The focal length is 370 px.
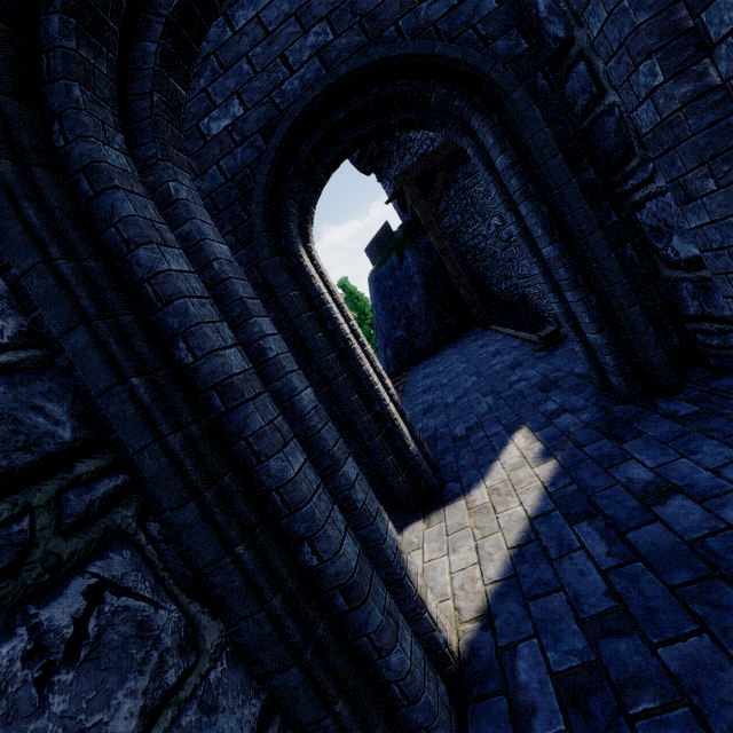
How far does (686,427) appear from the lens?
7.54 ft

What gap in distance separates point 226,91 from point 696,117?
3.30 meters

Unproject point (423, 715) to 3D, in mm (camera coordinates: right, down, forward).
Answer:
(205, 1263, 1327)

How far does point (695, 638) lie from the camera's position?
4.20ft

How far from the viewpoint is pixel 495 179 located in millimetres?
3141

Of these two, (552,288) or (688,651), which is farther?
(552,288)

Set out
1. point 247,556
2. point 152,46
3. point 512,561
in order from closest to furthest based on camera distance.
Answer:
point 247,556
point 152,46
point 512,561

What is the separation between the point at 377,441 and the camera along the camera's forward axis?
3.07 metres

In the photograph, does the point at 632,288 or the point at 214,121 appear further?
the point at 214,121

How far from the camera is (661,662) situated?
4.17 ft

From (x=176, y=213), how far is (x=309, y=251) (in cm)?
201

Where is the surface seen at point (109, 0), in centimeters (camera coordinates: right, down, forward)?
(-87, -123, 124)

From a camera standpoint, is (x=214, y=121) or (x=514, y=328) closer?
(x=214, y=121)

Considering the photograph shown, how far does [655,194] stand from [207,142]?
3.46m

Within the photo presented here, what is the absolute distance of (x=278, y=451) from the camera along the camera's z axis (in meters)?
1.28

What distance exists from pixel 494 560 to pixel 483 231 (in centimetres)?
1217

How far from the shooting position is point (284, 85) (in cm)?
300

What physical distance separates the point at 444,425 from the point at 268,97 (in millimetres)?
3940

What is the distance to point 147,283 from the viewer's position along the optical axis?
4.02 feet

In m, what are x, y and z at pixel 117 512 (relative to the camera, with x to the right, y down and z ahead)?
(-0.90, 0.53, 1.32)

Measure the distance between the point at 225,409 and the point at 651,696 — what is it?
1700 mm

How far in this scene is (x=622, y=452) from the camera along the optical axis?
240 centimetres

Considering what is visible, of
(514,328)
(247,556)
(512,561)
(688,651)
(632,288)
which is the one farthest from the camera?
(514,328)
